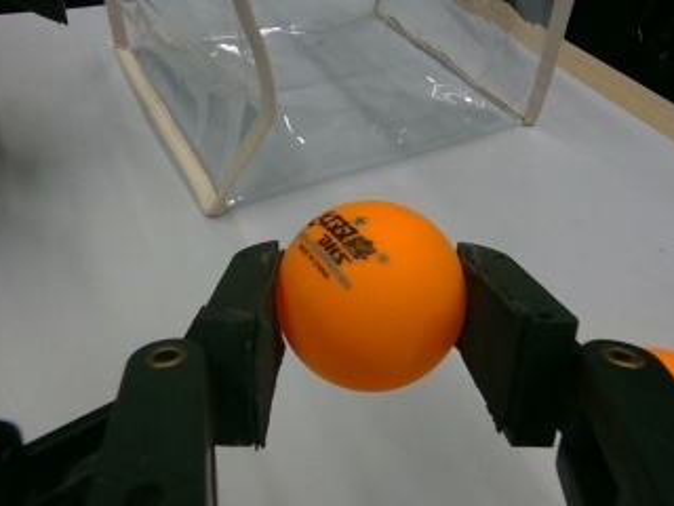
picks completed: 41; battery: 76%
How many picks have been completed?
41 picks

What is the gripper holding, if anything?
An orange ping-pong ball

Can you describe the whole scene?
Two dark gripper jaws hold an orange ball with printed markings over a white tabletop. Behind it is a clear plastic container with cream-coloured edging. Part of another orange object shows at the right edge of the view.

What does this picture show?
A robot gripper holds an orange ping-pong ball above a white surface, with a clear plastic container behind it.

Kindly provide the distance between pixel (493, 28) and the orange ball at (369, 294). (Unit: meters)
approx. 0.458 m

